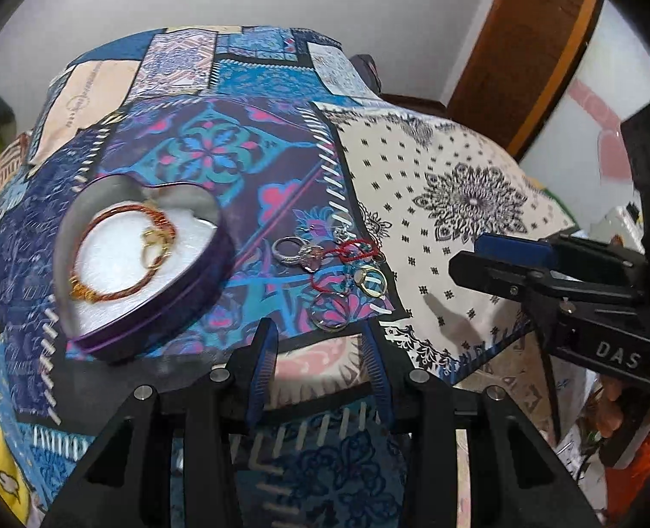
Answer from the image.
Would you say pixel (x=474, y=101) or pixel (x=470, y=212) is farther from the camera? Pixel (x=474, y=101)
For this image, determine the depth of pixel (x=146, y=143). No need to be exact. Around 6 inches
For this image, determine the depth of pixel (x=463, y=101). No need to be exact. Around 61 inches
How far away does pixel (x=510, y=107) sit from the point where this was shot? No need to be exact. Around 47 inches
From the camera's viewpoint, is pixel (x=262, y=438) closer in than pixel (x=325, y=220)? Yes
